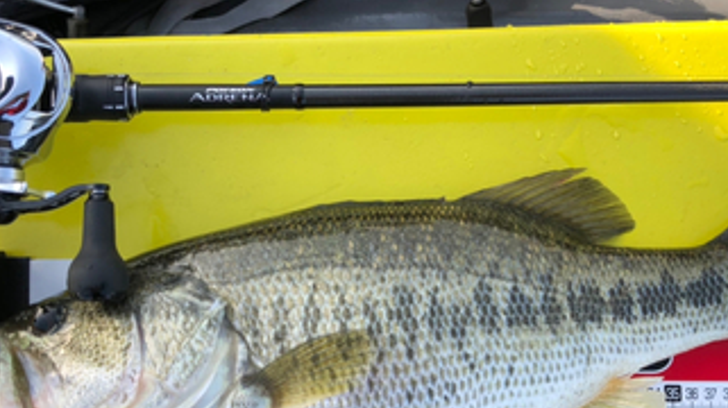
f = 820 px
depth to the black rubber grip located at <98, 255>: 0.37 m
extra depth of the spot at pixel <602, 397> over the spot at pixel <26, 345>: 0.07 m
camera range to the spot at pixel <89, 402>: 0.39 m
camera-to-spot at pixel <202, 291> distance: 0.41 m
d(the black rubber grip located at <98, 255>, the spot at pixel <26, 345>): 0.06 m
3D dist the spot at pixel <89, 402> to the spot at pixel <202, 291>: 0.07 m
